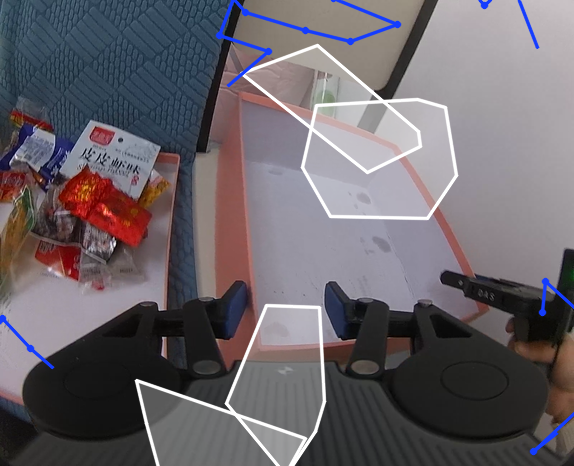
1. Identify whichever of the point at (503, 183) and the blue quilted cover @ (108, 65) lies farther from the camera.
The point at (503, 183).
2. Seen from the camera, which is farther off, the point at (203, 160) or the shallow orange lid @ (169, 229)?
The point at (203, 160).
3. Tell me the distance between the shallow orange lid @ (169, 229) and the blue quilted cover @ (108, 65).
23.7 cm.
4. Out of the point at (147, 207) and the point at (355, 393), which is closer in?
The point at (355, 393).
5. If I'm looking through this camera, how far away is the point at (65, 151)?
28.9 cm.
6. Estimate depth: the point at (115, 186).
26.6 cm.
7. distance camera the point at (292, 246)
33.5 cm.
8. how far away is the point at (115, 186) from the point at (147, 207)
5.5 cm.
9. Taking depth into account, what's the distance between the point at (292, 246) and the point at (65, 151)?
36.8 cm.
